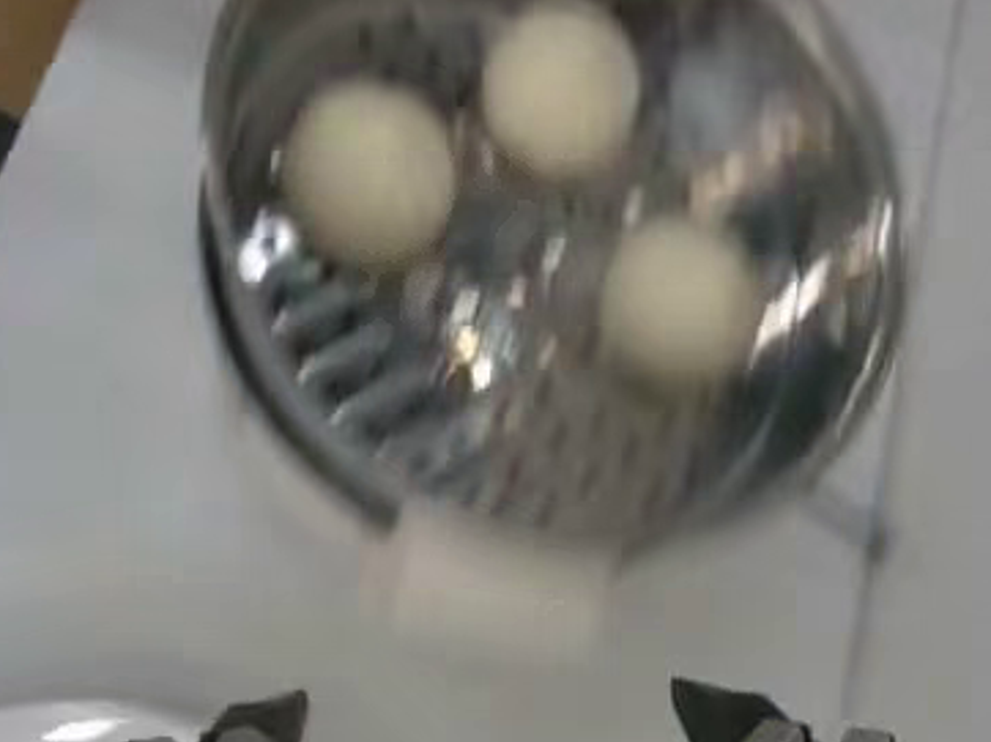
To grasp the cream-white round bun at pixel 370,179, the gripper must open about 0.072 m.
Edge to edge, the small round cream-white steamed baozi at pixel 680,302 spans 0.073 m.
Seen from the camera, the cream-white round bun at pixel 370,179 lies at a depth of 0.359 m.
